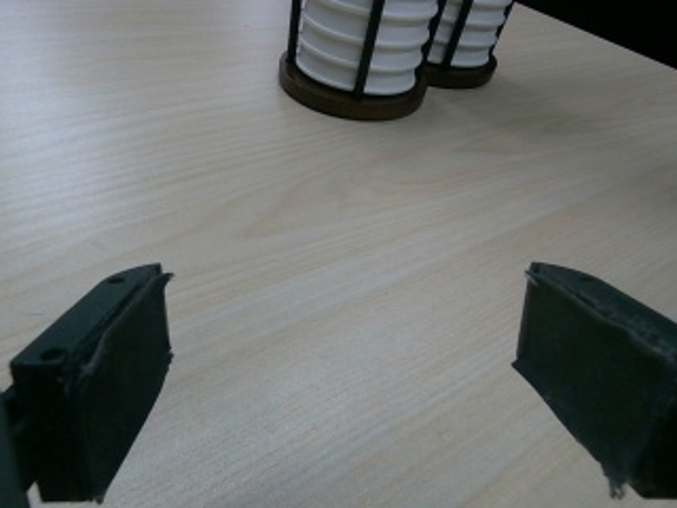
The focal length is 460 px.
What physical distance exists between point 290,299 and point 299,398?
43mm

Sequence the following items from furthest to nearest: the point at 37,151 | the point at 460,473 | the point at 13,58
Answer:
1. the point at 13,58
2. the point at 37,151
3. the point at 460,473

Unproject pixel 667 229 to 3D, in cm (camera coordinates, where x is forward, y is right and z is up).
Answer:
(27.3, 18.7, 1.4)

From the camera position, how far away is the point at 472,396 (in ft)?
0.551

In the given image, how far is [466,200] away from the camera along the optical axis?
0.850 feet

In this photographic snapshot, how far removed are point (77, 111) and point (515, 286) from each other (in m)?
0.253

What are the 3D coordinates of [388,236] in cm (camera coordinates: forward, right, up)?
(22.4, 2.3, 0.9)

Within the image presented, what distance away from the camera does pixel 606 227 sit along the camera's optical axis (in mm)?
265

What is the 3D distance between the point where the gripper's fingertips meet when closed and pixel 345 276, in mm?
85

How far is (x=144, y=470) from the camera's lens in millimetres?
128

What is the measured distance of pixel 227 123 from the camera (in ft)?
0.892

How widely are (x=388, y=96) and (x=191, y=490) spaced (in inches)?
10.16

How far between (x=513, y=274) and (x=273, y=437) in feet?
0.449

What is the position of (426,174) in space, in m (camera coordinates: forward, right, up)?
(0.270, 0.050, 0.046)

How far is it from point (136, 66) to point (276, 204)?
0.170 metres

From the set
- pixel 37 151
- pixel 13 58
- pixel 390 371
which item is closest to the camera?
pixel 390 371

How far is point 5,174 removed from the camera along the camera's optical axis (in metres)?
0.205

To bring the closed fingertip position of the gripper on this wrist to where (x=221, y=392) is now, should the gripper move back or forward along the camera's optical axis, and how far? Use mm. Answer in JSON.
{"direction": "forward", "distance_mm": 36}

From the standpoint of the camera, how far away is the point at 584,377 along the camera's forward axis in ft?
0.271

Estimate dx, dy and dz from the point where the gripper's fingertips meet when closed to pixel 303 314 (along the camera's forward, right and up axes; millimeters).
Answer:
(66, -16, -16)

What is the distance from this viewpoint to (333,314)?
0.183m

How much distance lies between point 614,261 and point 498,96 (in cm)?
18.2

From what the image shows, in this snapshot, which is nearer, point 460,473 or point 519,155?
point 460,473

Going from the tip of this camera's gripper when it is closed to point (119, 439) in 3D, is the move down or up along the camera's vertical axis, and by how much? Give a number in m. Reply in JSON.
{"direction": "down", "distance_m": 0.023}

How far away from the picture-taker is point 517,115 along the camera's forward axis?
351 mm

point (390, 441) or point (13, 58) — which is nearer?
point (390, 441)

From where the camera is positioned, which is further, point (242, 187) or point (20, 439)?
point (242, 187)
